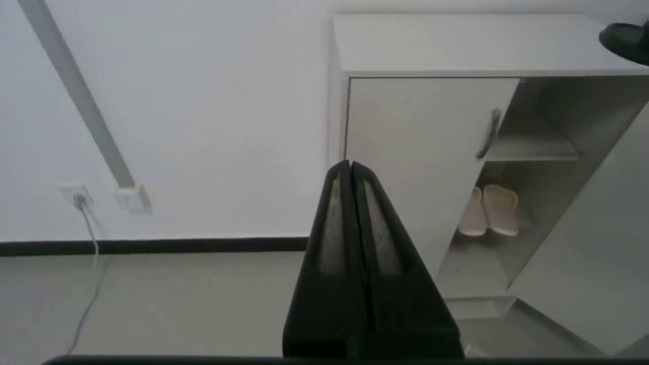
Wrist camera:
Query: please estimate depth for the surface at [117, 85]
[1] 32.5 centimeters [2] 63.4 centimeters
Result: [2] 63.4 centimeters
Query: Identify the one closer to the camera: the surface at [482, 48] or the surface at [263, 227].
[1] the surface at [482, 48] [2] the surface at [263, 227]
Result: [1] the surface at [482, 48]
Query: So how far away from us is the surface at [178, 133] in this picture?
[1] 32.7 centimeters [2] 70.8 centimeters
Result: [2] 70.8 centimeters
Query: Quick one: depth of the surface at [66, 339]?
[1] 152.1 centimeters [2] 80.9 centimeters
Result: [2] 80.9 centimeters
Query: How much distance lies between the surface at [269, 336] and the surface at [178, 133], point to point?
[1] 52.0 centimeters [2] 32.7 centimeters
Result: [1] 52.0 centimeters
